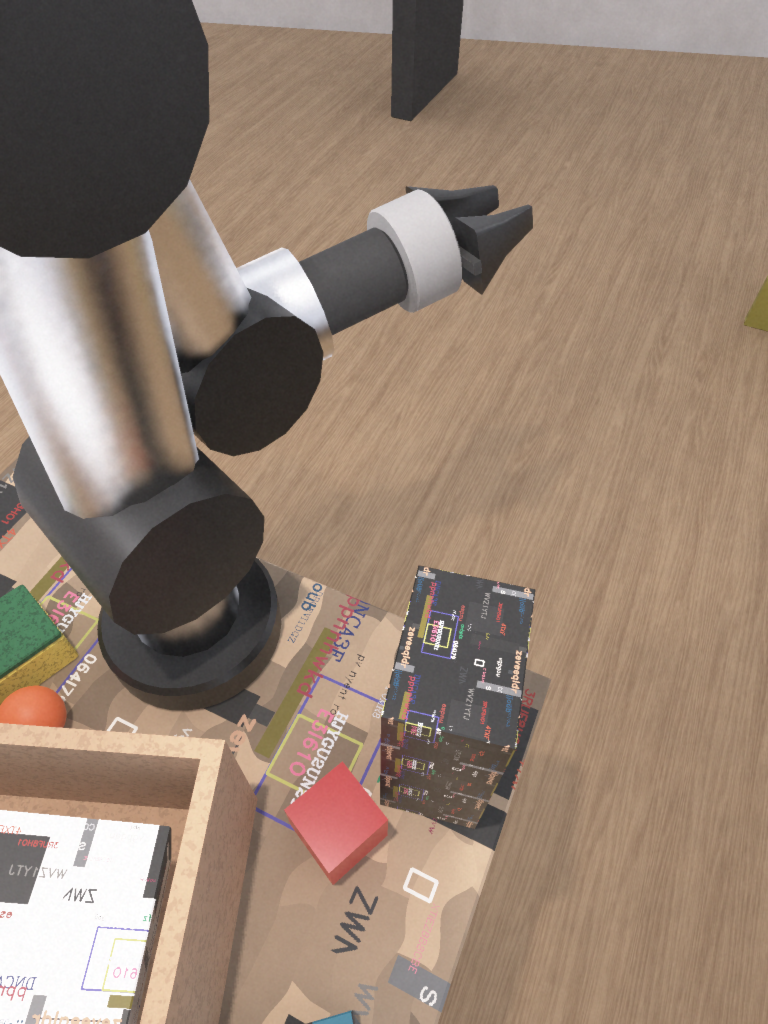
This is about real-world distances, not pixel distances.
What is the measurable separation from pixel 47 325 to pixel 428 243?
25.7 cm

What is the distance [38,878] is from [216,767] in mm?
88

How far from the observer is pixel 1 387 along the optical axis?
1554mm

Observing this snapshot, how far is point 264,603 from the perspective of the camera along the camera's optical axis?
1.637ft

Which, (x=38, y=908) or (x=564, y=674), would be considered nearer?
(x=38, y=908)

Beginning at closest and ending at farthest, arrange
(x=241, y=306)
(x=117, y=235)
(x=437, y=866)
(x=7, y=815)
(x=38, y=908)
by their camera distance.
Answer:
(x=117, y=235)
(x=38, y=908)
(x=7, y=815)
(x=241, y=306)
(x=437, y=866)

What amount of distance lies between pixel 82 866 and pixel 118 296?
254 mm

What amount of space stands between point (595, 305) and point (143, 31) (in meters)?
1.72

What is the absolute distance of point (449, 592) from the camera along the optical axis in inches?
14.03

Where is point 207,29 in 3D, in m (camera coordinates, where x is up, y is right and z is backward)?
(2.042, -0.747, -2.865)

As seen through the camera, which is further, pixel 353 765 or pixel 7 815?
pixel 353 765

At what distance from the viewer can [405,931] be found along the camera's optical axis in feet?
1.33

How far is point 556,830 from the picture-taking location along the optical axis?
1.00m

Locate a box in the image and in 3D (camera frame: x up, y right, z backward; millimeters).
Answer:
(454, 695), at (-88, 34, -323)

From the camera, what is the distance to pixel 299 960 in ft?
1.30

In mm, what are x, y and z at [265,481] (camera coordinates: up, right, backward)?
(63, -244, -1394)

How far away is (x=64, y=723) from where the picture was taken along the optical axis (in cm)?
46.4

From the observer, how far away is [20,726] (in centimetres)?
35.8
